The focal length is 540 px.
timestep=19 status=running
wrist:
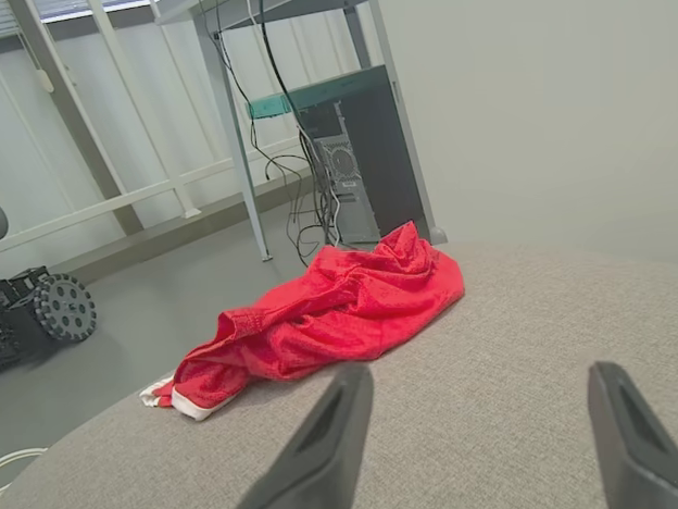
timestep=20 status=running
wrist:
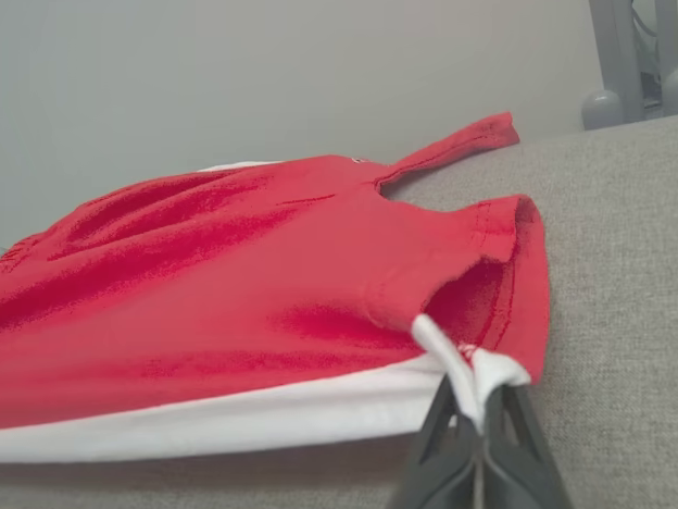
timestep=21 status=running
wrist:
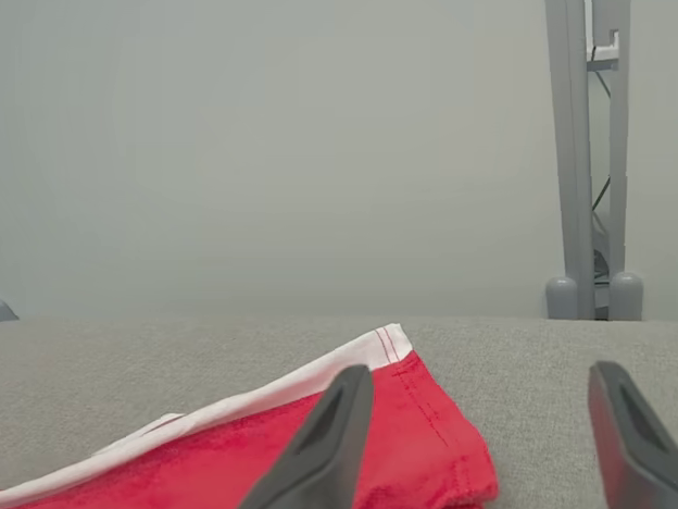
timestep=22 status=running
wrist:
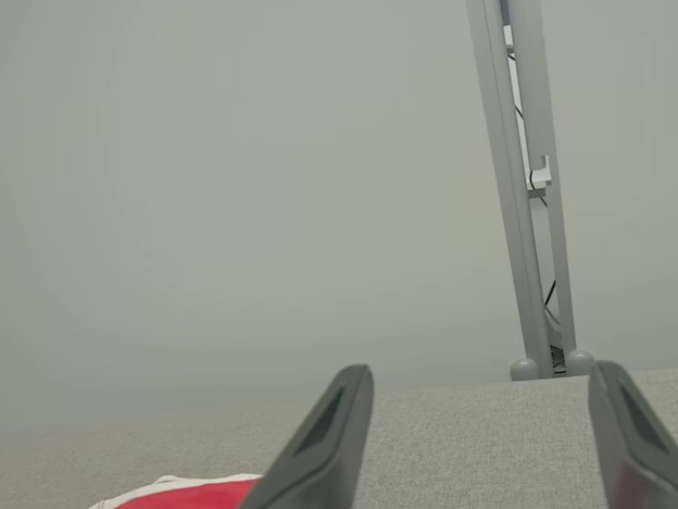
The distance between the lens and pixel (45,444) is 22.1 inches.
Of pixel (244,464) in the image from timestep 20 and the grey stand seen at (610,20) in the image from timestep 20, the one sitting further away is the grey stand seen at (610,20) in the image from timestep 20.
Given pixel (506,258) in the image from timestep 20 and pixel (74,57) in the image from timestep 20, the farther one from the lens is pixel (74,57) in the image from timestep 20.
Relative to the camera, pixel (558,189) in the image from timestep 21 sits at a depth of 22.4 inches.
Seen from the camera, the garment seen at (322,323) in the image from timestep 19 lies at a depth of 15.3 inches.
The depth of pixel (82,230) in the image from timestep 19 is 87.0 inches.
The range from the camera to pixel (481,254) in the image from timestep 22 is 26.3 inches.
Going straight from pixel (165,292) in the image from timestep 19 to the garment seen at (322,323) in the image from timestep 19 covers 65.3 inches.
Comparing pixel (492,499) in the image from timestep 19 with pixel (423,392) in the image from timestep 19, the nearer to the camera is pixel (492,499) in the image from timestep 19.
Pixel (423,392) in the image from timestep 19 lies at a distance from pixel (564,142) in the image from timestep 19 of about 21.4 inches.
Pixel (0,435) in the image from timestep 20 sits 8.2 inches from the camera.
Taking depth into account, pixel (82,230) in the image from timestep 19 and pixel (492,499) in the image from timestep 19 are 87.5 inches apart.
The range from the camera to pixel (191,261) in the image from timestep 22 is 31.6 inches.
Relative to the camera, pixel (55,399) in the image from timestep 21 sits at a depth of 16.6 inches.
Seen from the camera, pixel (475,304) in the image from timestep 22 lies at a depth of 27.1 inches.
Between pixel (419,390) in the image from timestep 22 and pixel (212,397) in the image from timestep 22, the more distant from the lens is pixel (212,397) in the image from timestep 22.
